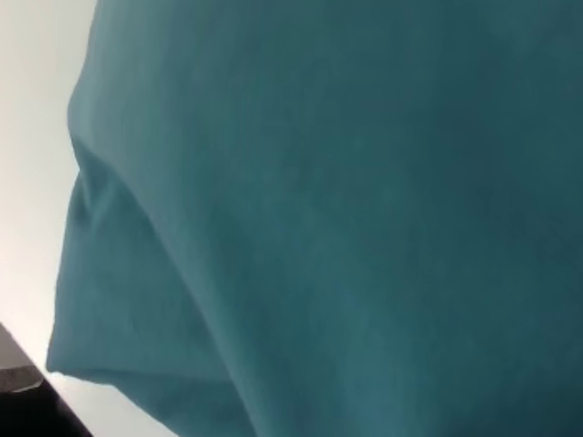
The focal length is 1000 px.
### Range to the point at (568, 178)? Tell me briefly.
Estimated at 21.1 cm.

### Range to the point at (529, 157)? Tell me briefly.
Estimated at 21.4 cm.

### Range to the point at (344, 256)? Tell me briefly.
Estimated at 22.7 cm.

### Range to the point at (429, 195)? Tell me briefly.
Estimated at 22.0 cm.

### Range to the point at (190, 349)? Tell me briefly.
Estimated at 28.4 cm.

